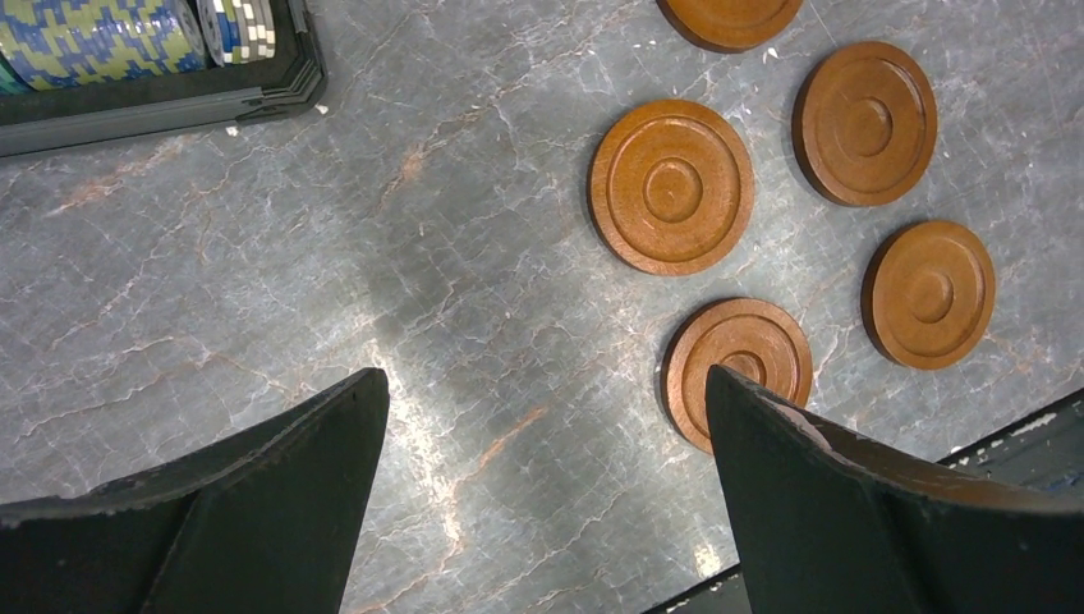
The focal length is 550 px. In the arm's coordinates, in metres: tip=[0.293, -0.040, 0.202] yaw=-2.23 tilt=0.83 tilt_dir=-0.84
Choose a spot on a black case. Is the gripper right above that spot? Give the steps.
Black case: at (272, 88)
Spot straight below the gripper: (486, 318)
Gap right in the image ~ -0.102 m
Gap up in the image ~ 0.115 m
Image right, in the arm's axes = (cos(yaw), sin(yaw)) = (cos(-2.23), sin(-2.23)) = (-0.612, -0.790)
Image up, in the arm's axes = (-sin(yaw), cos(yaw)) = (0.790, -0.612)
Move = gap right * image right + gap up * image up = -0.102 * (-0.612, -0.790) + 0.115 * (0.790, -0.612) = (0.153, 0.010) m
New position = tip + move = (0.293, -0.040) + (0.153, 0.010) = (0.446, -0.030) m
Length of the move = sqrt(0.153**2 + 0.010**2) = 0.153 m
Lined up (within 0.02 m)? 0.153 >= 0.02, so no
